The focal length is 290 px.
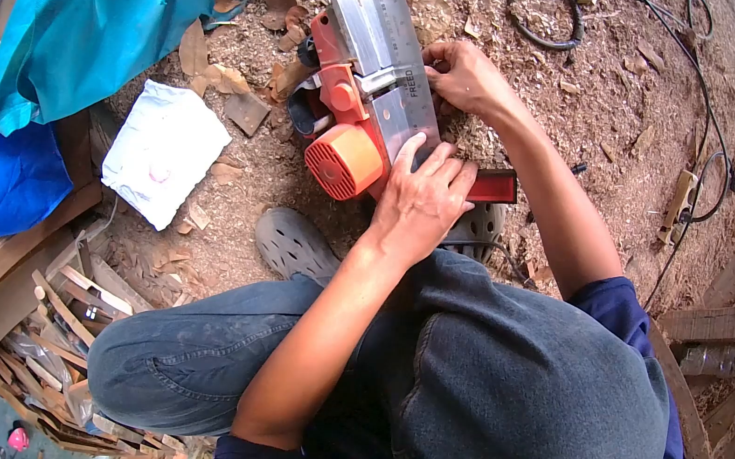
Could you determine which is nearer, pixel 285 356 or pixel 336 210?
pixel 285 356

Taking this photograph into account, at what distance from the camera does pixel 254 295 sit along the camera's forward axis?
366 millimetres

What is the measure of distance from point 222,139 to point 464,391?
46.4cm

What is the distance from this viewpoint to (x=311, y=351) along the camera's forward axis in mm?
261

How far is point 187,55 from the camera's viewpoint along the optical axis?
12.48 inches

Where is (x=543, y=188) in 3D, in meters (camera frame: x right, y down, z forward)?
(0.183, -0.044, 0.256)

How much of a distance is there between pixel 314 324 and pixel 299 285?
148mm

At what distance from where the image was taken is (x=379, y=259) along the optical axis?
0.29 metres

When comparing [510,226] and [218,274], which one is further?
[218,274]

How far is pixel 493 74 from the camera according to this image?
25.1cm

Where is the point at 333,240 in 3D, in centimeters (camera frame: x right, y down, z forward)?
(-5.8, 1.9, 49.0)

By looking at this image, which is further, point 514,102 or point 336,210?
point 336,210

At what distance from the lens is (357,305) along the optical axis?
0.28 metres

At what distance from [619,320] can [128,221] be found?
94.3 cm

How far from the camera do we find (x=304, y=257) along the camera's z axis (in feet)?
1.52

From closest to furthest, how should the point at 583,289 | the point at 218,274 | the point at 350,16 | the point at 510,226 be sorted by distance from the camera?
the point at 350,16
the point at 583,289
the point at 510,226
the point at 218,274

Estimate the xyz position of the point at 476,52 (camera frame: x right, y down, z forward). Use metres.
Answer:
(0.118, -0.195, 0.256)

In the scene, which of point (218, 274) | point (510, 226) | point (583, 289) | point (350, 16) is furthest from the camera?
point (218, 274)

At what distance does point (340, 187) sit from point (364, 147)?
0.05 m

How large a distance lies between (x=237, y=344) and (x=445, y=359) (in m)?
0.27

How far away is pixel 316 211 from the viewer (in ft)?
1.55

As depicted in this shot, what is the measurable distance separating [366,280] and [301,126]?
0.18m

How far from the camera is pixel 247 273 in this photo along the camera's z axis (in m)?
0.58
